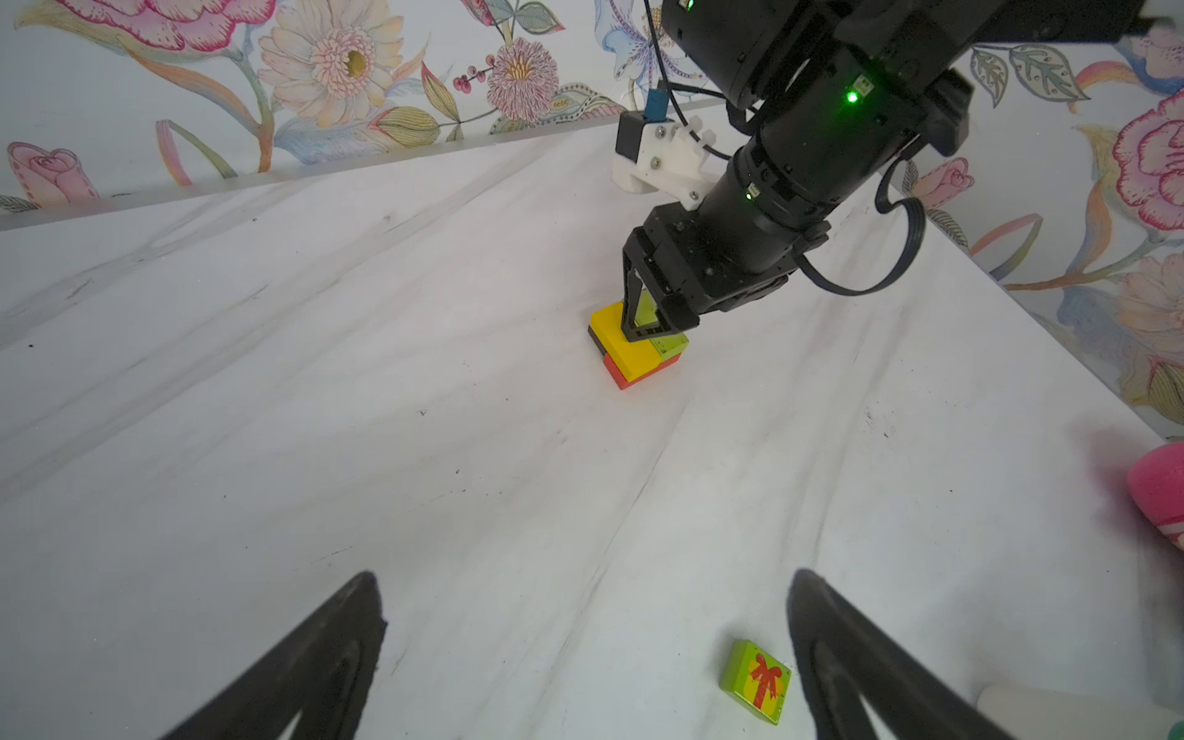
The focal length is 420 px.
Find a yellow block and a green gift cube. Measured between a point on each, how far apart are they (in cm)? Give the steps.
Yellow block: pixel (635, 356), depth ≈ 33.0 cm
Green gift cube: pixel (754, 682), depth ≈ 24.3 cm
Gap across the image ≈ 18.9 cm
Depth gap = 33.0 - 24.3 = 8.7 cm
Total distance = √(gap across the image² + depth gap²) = √(18.9² + 8.7²) = 20.8 cm
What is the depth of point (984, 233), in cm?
53.0
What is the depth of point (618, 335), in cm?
33.8
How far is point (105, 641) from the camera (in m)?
0.233
